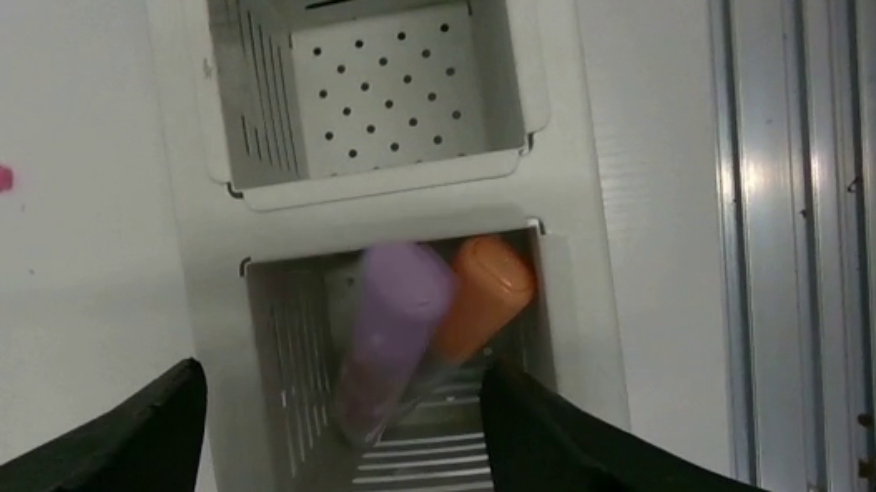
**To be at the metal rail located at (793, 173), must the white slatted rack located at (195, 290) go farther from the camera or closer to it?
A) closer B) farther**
B)

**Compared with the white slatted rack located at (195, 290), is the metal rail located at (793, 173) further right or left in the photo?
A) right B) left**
A)

